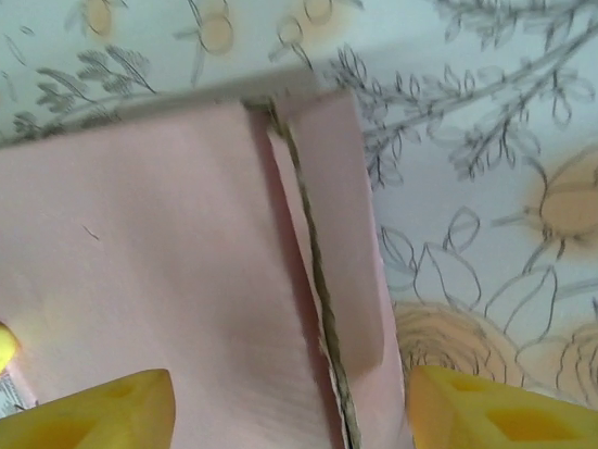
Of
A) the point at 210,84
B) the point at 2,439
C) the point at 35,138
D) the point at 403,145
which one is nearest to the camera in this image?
the point at 2,439

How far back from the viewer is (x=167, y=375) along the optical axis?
0.291ft

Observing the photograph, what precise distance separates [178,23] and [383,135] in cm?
6.5

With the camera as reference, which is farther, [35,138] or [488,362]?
[35,138]

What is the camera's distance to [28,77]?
160mm

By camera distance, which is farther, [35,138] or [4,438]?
[35,138]

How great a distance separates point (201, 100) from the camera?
12.0 centimetres

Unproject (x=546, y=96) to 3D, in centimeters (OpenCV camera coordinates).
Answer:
(4.5, -2.3, 7.7)

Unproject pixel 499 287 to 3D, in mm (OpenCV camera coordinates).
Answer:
(45, 14, 95)

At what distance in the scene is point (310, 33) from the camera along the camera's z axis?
0.095m

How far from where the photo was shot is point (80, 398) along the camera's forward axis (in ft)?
0.245

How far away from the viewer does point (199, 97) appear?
12.0 centimetres

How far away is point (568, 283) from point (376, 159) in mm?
47

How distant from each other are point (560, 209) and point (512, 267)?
0.63 inches

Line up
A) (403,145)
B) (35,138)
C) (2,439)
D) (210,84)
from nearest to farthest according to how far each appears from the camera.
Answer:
(2,439) → (403,145) → (210,84) → (35,138)

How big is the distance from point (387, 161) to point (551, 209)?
34 mm

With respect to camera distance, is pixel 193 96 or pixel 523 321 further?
pixel 193 96

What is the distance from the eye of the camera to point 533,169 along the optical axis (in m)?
0.083

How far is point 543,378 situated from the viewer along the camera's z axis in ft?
0.321

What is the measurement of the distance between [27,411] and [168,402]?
28 millimetres

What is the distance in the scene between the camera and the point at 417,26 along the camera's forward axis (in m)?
0.084

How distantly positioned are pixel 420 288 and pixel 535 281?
25mm

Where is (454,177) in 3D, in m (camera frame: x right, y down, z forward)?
(0.033, -0.010, 0.091)
